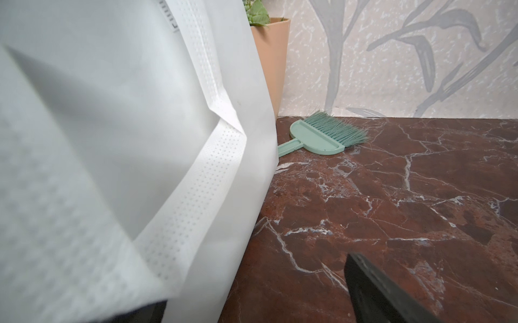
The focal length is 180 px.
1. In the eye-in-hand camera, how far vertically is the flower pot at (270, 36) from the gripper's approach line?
It's 0.12 m up.
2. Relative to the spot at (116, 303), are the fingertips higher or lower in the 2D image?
The fingertips are higher in the 2D image.
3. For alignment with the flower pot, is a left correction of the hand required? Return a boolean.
False
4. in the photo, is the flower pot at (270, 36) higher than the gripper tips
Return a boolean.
True.
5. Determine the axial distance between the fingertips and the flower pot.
0.20 m from the fingertips.
